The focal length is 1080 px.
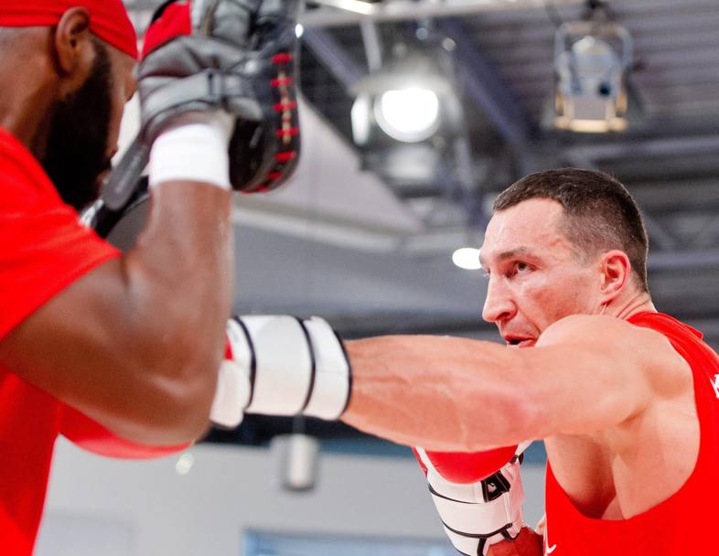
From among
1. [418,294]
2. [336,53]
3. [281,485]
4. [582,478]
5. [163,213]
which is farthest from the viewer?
[418,294]

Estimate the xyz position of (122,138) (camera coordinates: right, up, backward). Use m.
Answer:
(-0.96, 0.56, -4.33)

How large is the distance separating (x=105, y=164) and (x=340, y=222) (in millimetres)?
8800

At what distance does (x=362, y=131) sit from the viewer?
7016mm

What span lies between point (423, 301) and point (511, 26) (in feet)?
13.6

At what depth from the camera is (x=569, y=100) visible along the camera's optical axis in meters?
6.22

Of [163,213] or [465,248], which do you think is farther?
[465,248]

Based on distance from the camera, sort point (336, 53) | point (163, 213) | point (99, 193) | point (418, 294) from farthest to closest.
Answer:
point (418, 294) → point (336, 53) → point (99, 193) → point (163, 213)

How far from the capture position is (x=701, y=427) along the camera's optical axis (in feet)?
6.20

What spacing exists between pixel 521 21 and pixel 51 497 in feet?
20.3

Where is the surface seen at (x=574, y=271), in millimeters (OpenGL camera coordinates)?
(434, 14, -2168)

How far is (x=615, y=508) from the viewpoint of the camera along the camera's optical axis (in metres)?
1.97

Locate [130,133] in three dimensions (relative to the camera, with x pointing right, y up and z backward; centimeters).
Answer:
(-82, 52, -386)

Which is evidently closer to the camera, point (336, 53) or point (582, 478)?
point (582, 478)

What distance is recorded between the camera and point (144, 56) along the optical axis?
148cm

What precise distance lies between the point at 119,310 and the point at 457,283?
32.5 ft

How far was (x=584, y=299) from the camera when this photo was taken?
2.17 meters

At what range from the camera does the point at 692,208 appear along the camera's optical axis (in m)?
9.81

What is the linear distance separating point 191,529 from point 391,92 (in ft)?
18.1

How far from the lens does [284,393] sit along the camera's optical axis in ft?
4.91

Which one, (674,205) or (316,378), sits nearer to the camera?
(316,378)

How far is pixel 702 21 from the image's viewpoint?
725 cm

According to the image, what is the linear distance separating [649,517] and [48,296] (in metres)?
1.13
